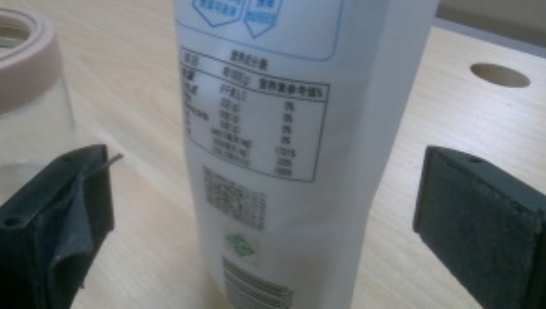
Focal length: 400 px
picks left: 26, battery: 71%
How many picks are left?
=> There are 26 picks left.
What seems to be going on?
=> The gripper seems to be lining up to grasp the white container between its jaws.
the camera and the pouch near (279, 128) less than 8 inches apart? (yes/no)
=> Yes
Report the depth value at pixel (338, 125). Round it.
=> 4 inches
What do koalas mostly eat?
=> Eucalyptus leaves
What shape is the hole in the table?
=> Round, looking oval from here
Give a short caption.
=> Labeled white container on a wooden table
